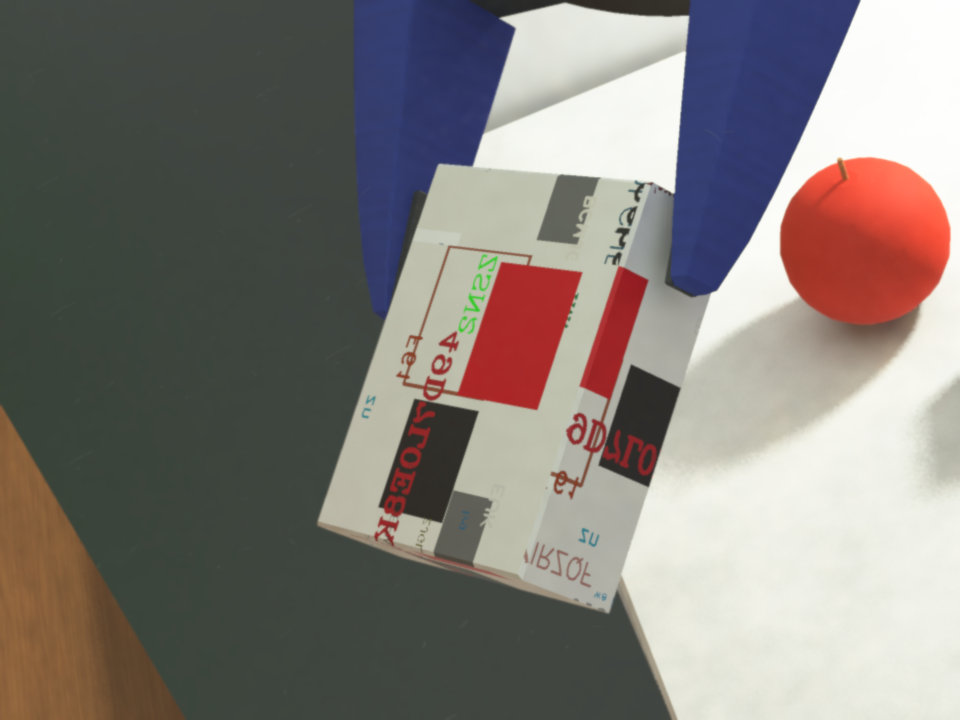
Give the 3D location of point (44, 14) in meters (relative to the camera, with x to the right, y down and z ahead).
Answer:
(-0.632, -0.501, 3.759)

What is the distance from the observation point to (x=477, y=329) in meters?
0.52

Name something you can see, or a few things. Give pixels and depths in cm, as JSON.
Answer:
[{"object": "box", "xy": [521, 383], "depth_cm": 50.6}]

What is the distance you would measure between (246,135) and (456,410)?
9.213ft

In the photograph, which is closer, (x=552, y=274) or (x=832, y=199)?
(x=552, y=274)

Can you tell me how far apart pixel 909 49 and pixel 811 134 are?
0.07 metres

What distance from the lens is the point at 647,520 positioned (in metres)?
1.02

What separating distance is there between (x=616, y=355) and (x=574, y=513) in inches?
1.23

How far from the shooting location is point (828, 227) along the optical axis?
1026 millimetres

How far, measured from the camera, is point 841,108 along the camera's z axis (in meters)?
1.19

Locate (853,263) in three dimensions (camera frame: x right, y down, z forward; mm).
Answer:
(147, -38, 1023)

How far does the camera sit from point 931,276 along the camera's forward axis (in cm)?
103.4

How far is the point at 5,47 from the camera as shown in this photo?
3.72 m

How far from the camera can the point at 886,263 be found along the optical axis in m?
1.02

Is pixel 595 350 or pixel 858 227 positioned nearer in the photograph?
pixel 595 350

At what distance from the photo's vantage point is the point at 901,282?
102.7 centimetres

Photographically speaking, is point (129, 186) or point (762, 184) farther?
point (129, 186)

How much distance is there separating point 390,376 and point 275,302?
8.047ft
